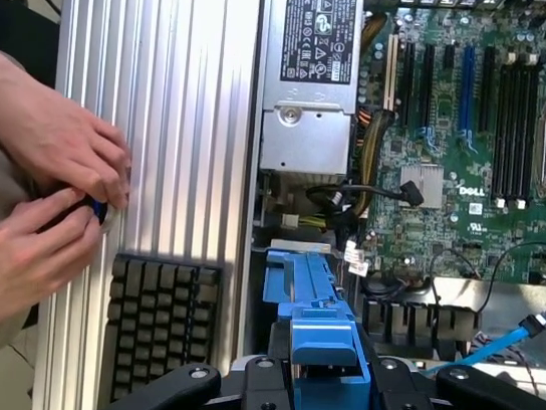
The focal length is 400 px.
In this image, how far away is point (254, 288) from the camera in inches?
12.48

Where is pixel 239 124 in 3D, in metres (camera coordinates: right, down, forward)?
(-0.039, -0.094, 0.469)

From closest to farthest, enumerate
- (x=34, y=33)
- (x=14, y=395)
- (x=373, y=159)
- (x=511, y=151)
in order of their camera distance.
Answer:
(x=373, y=159) < (x=511, y=151) < (x=34, y=33) < (x=14, y=395)

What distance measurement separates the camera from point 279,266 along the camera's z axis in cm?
29.7

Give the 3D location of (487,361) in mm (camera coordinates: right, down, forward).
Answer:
(190, 138, 335)

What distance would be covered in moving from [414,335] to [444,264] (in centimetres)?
10.6

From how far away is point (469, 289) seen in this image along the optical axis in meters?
0.418

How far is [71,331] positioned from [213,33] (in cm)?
39.6

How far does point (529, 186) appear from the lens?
40.2 centimetres

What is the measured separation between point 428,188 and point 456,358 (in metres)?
0.169

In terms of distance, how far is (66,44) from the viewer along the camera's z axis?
0.497 meters

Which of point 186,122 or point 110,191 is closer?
point 110,191

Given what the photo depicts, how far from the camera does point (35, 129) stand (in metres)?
0.409

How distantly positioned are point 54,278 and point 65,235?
0.156 ft

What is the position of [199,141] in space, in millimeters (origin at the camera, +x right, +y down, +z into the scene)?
(-87, -75, 477)

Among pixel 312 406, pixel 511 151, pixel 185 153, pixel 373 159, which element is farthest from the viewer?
pixel 185 153

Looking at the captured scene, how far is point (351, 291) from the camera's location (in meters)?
0.426

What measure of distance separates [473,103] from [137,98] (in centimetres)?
38.4

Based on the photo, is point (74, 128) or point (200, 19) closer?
point (74, 128)

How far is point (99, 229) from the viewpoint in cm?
44.9

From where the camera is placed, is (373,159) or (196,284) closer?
(373,159)

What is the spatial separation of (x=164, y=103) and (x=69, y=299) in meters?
0.267

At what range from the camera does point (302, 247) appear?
293 millimetres
